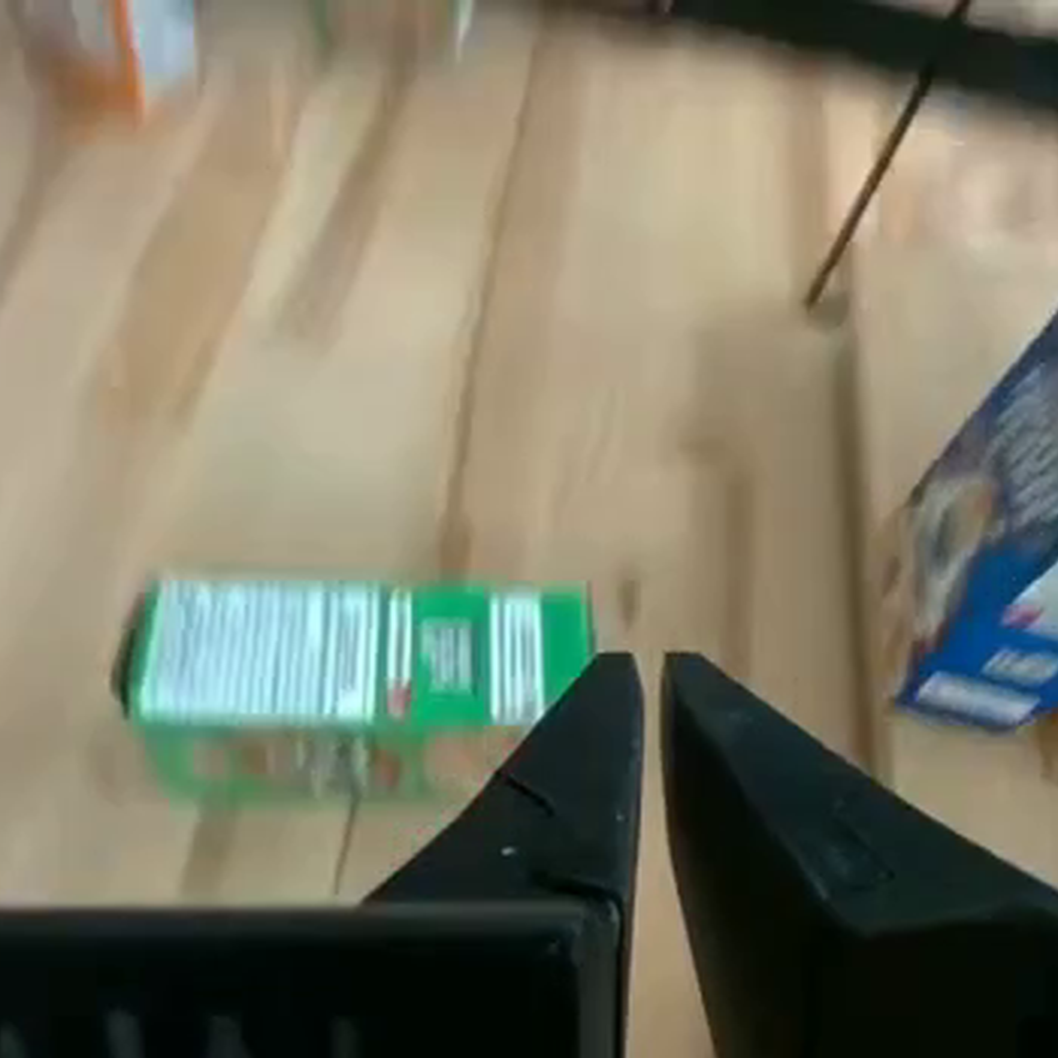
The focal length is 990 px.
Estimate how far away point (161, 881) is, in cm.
28.6
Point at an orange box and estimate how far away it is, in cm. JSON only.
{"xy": [113, 46], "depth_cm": 42.2}
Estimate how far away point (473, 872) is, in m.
0.06
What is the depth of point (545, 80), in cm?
51.8
